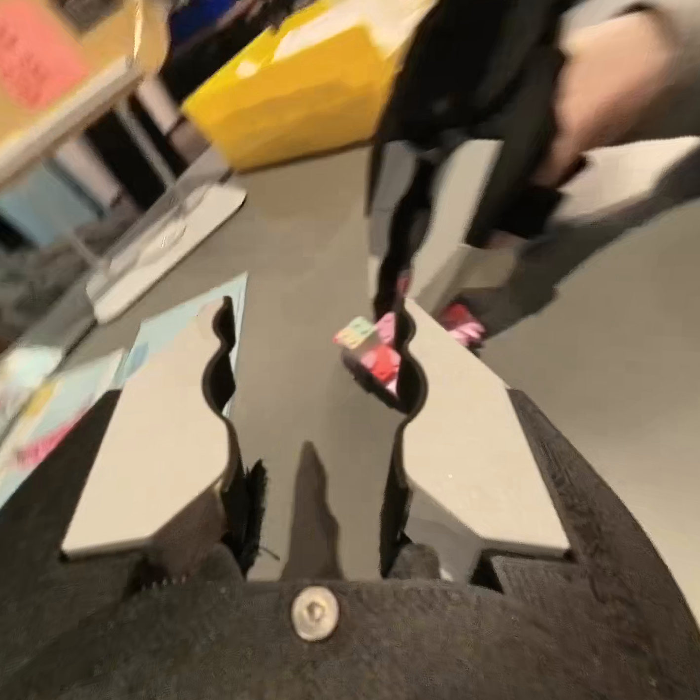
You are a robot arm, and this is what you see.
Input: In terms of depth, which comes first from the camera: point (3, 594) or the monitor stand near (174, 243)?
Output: point (3, 594)
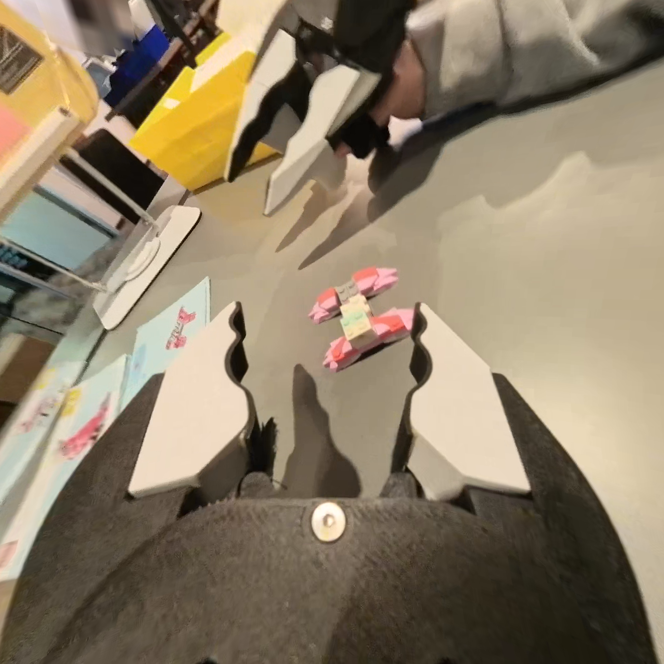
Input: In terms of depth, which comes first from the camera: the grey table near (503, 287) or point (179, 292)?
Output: the grey table near (503, 287)
